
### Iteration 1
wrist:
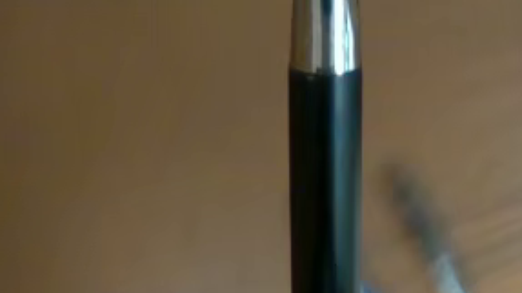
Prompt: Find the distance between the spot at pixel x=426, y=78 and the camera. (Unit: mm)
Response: 326 millimeters

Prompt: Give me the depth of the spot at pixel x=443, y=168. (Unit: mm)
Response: 328 millimeters

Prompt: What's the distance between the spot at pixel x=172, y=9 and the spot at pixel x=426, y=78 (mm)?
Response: 151 millimeters


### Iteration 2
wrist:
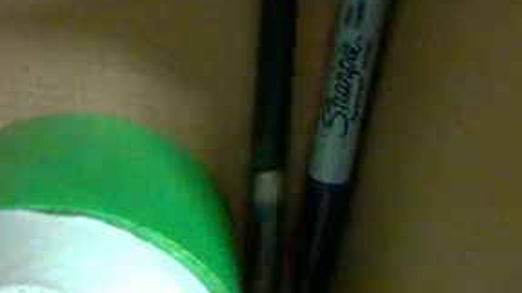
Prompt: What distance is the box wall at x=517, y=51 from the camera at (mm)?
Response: 99 millimeters

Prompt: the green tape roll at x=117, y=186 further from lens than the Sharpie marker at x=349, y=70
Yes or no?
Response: no

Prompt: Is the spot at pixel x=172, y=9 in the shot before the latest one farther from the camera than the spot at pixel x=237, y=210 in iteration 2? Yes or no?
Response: yes

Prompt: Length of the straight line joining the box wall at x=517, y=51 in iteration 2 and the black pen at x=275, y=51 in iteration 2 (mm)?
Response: 76 millimeters

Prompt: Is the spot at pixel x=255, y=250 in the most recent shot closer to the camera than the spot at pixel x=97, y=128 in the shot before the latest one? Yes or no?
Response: yes

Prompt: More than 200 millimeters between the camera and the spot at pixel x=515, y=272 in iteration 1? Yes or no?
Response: yes

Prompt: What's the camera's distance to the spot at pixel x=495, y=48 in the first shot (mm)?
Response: 318 millimeters

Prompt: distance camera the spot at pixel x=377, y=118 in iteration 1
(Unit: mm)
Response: 332 millimeters

